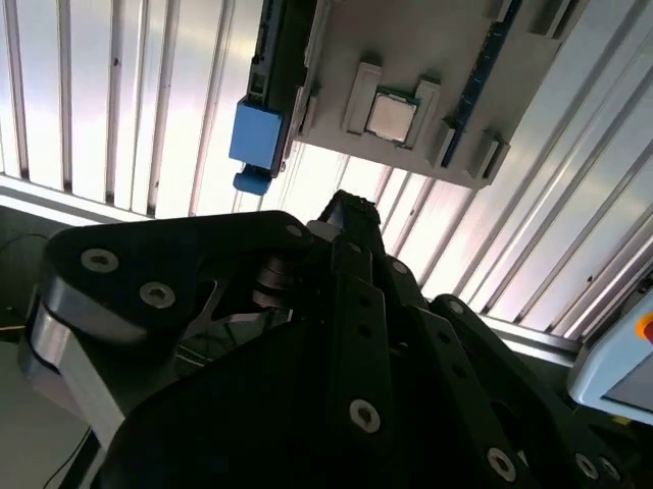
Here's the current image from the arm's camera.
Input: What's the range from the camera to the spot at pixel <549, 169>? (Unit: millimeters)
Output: 350
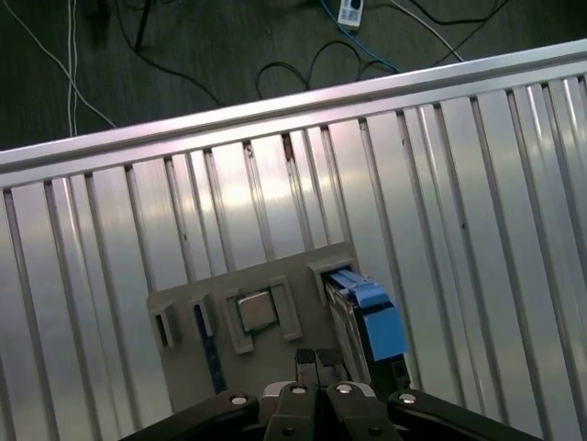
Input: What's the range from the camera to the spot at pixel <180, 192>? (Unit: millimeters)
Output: 363
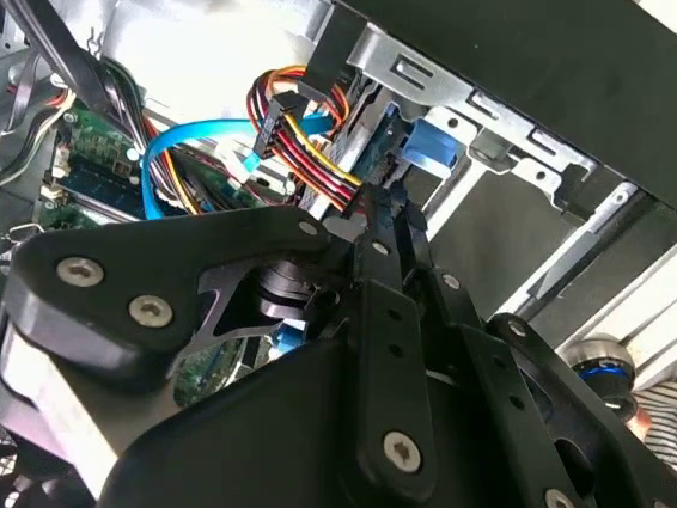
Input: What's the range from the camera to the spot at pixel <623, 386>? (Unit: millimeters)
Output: 390
